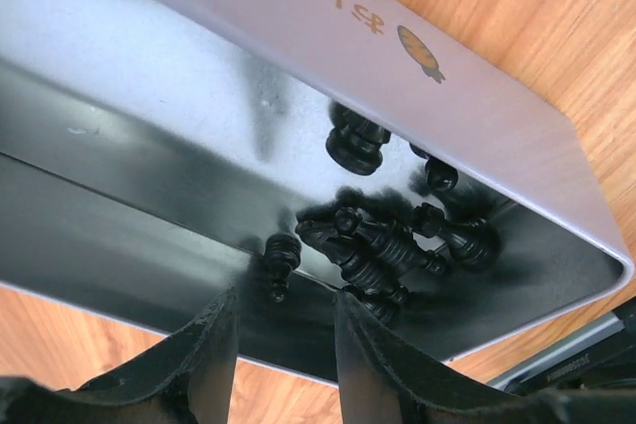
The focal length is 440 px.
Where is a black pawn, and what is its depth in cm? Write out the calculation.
Location: (471, 236)
Edge pixels: (423, 204), (495, 260)
Size in the image = √((495 - 423)² + (260 - 204)²) = 91 px
Physical size ≈ 3.1 cm
Depth = focal length · physical size / size in the image = 440 · 3.1 / 91 = 15.0 cm
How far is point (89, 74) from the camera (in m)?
0.128
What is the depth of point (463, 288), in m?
0.157
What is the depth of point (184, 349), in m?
0.091
